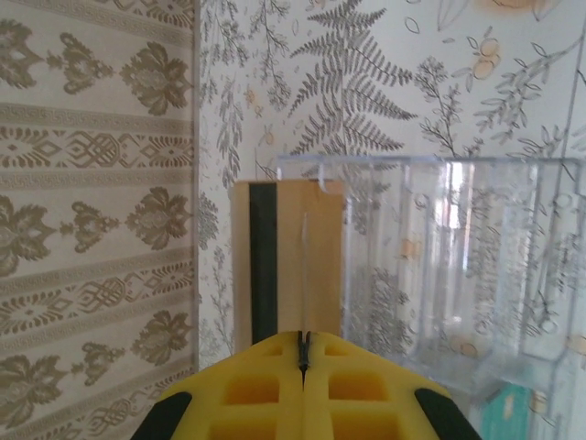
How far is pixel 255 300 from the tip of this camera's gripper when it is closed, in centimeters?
5.5

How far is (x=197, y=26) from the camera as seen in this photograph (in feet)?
1.150

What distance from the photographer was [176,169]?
38.6cm

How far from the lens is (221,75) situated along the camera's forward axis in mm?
323

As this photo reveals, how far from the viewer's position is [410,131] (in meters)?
0.210

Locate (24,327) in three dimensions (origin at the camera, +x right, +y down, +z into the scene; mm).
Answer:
(-238, 94, 309)

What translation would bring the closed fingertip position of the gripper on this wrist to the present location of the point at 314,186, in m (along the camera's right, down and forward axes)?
(0.006, -0.049, 0.057)

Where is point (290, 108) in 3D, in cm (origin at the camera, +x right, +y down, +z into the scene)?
(-0.4, -8.5, 27.1)

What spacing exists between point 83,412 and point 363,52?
420mm

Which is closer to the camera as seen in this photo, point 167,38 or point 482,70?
point 482,70

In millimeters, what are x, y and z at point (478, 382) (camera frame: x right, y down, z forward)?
(82, 73, 158)

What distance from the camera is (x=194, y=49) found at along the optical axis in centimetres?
36.8

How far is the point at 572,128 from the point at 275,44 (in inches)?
8.08

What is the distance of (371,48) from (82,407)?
1.381ft

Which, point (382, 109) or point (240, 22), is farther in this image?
point (240, 22)

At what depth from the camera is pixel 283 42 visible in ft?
0.881

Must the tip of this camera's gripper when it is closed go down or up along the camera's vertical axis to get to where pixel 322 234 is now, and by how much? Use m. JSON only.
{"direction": "up", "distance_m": 0.028}

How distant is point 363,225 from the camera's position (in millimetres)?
239

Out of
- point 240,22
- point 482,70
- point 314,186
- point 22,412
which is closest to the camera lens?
point 314,186

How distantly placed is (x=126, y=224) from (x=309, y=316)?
271 mm

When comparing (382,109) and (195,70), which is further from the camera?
(195,70)

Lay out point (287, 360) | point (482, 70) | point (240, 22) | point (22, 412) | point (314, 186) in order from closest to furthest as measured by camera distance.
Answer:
point (287, 360) < point (314, 186) < point (482, 70) < point (240, 22) < point (22, 412)

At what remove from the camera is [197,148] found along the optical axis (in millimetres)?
364

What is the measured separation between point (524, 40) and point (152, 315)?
0.403 m

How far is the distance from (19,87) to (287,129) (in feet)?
0.697

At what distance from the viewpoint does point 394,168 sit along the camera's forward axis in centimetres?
22.0

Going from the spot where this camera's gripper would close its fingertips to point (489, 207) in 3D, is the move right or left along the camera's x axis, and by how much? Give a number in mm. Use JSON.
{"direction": "right", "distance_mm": 99}
